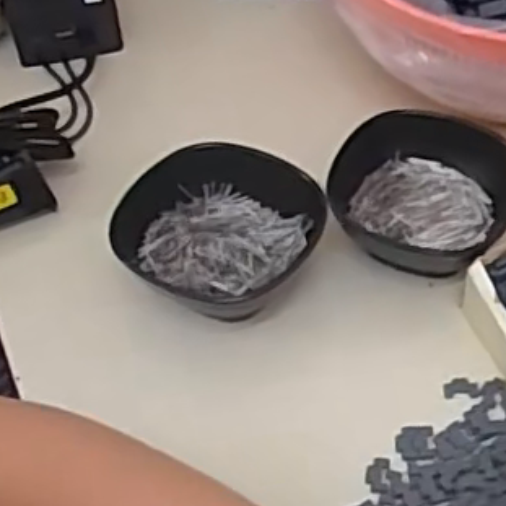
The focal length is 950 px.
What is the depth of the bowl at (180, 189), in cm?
54.1
